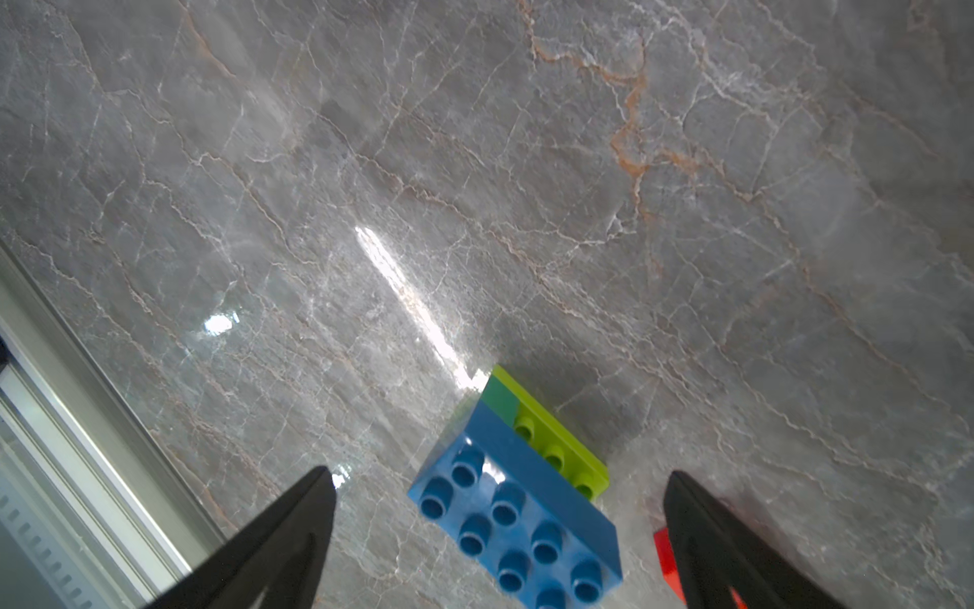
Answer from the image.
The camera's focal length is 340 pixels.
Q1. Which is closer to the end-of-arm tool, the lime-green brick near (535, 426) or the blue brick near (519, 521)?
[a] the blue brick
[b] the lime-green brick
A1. [a]

